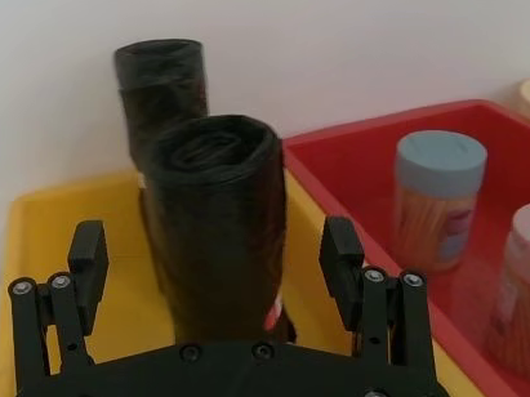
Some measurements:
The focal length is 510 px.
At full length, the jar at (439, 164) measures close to 9.3 cm.
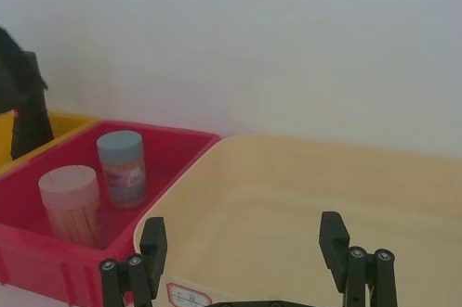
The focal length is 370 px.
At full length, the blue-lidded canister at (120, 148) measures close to 8.8 cm.
